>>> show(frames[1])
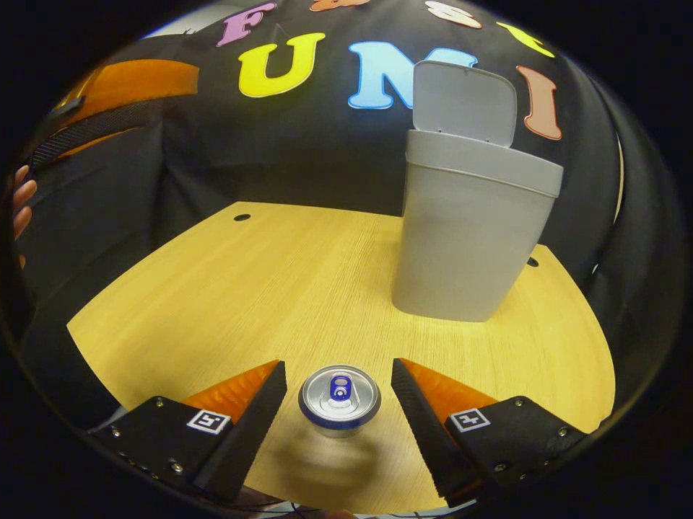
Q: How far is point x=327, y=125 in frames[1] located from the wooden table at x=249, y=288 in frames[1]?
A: About 527 mm apart.
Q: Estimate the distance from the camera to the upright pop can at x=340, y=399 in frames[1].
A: Estimated at 127 mm.
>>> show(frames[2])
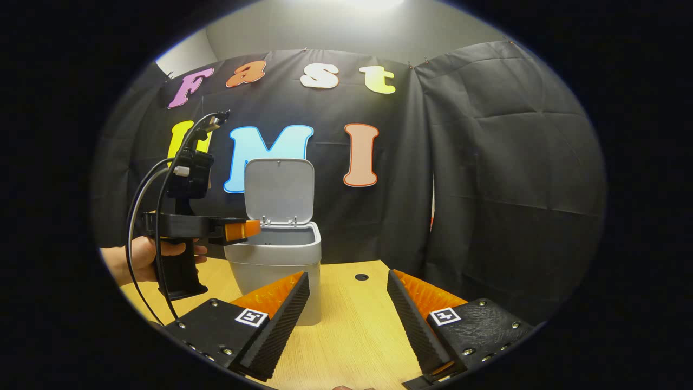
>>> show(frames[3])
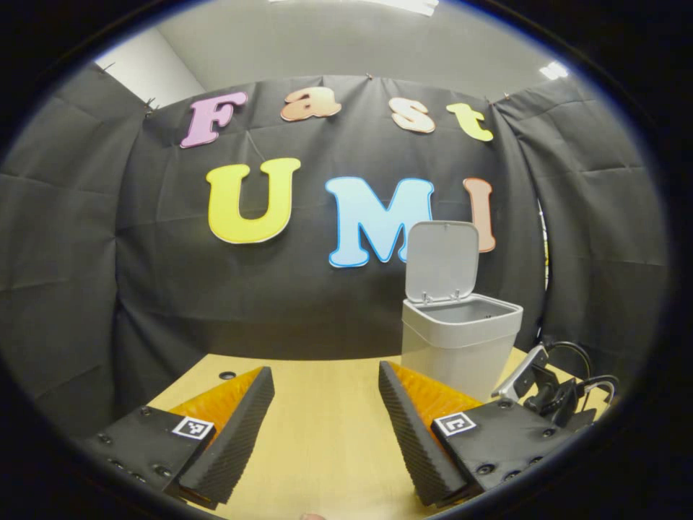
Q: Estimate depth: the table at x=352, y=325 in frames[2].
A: It's about 315 mm away.
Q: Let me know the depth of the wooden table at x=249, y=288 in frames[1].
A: Depth: 360 mm.
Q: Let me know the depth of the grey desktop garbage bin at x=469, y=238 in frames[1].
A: Roughly 236 mm.
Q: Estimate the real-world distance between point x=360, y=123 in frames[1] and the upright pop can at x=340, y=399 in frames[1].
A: About 650 mm, straight-line.
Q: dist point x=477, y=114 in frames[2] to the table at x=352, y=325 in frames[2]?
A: I get 922 mm.
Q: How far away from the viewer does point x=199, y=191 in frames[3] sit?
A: I'd estimate 669 mm.
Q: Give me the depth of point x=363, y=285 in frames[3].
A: Roughly 767 mm.
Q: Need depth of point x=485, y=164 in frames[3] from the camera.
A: Close to 814 mm.
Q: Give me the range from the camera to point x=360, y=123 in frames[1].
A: Around 515 mm.
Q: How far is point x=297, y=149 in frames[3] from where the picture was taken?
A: 725 mm.
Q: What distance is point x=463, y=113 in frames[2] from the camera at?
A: 521 mm, roughly.
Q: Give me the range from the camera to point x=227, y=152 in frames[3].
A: Around 681 mm.
